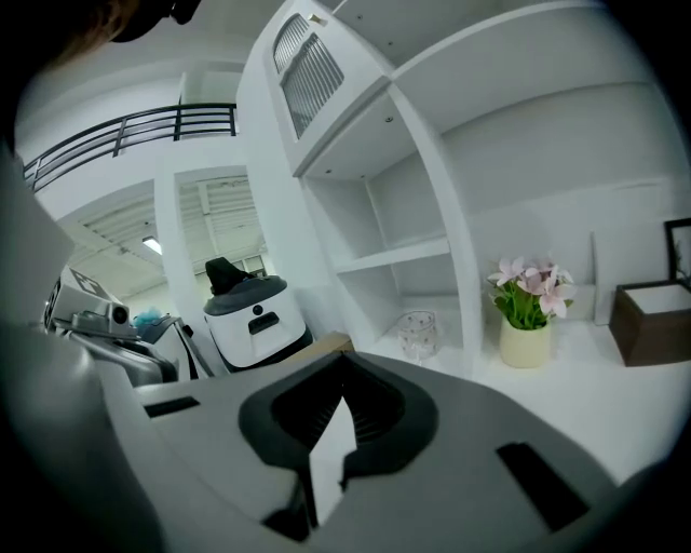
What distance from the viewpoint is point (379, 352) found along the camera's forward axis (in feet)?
1.332

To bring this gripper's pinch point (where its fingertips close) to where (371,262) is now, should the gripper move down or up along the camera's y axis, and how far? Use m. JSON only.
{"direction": "up", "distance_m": 0.074}

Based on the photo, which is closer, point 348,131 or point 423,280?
point 348,131

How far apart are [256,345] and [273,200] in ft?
3.305

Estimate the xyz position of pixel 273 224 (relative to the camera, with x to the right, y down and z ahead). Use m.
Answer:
(-0.597, -0.409, 1.246)

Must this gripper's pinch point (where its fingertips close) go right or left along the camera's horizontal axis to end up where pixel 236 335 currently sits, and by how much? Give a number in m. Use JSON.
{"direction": "left", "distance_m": 0.536}

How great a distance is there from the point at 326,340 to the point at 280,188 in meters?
1.003

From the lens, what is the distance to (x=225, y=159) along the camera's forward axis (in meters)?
1.308

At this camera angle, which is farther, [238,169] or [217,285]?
[238,169]

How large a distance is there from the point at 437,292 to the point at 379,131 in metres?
0.444

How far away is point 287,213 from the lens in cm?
100.9

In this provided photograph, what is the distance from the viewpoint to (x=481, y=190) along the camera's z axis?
292 millimetres

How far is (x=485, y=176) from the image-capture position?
27.5 centimetres

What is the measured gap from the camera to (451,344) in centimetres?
32.4

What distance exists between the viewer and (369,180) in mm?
483

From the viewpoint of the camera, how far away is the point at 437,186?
6.89 inches

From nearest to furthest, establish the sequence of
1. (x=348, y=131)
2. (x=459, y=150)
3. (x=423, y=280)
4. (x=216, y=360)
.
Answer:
(x=348, y=131), (x=459, y=150), (x=423, y=280), (x=216, y=360)

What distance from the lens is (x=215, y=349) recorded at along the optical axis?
3.662ft

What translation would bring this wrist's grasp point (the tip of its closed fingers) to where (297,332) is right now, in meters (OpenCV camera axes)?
(-0.278, 0.288, 0.793)

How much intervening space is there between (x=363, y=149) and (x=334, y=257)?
25.4 centimetres

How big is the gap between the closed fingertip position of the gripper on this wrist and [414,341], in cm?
26.7

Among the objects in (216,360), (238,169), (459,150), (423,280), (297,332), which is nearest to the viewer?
(459,150)

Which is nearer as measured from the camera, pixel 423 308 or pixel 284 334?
pixel 423 308

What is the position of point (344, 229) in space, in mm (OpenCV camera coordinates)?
(-3, -116, 417)

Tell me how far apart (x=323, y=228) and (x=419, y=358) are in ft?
1.230

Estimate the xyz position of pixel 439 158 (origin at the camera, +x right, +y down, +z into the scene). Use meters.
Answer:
(0.126, -0.156, 0.175)

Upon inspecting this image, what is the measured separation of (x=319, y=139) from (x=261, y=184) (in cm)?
130.7
